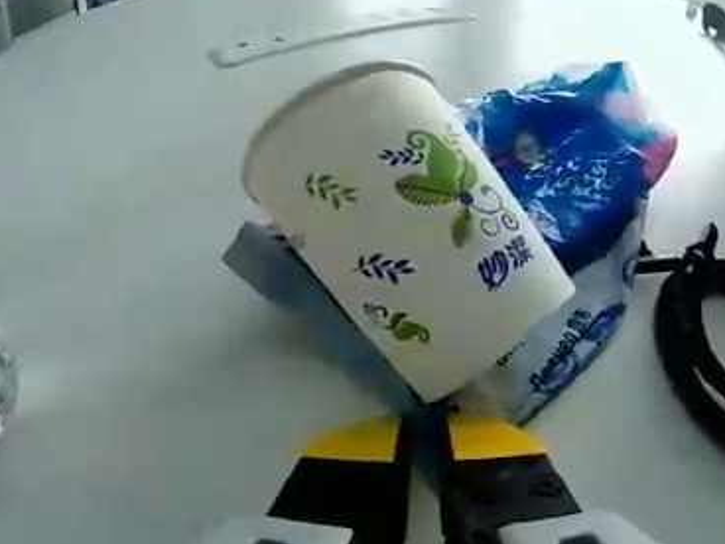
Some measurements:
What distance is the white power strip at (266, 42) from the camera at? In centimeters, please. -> 33.9 centimeters
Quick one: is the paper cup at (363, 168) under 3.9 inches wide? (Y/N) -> Y
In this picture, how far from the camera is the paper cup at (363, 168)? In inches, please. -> 3.9 inches
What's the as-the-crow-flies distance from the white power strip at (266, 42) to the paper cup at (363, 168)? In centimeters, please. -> 31.8 centimeters
